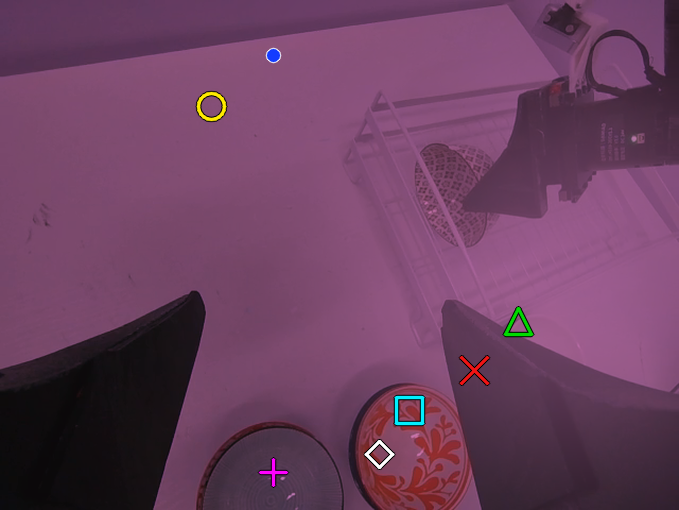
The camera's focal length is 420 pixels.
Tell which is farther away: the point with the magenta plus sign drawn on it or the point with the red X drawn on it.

point with the magenta plus sign drawn on it

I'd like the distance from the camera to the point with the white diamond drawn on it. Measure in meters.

0.402

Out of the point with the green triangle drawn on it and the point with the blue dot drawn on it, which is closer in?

point with the green triangle drawn on it

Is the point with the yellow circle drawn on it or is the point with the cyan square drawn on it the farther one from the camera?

point with the yellow circle drawn on it

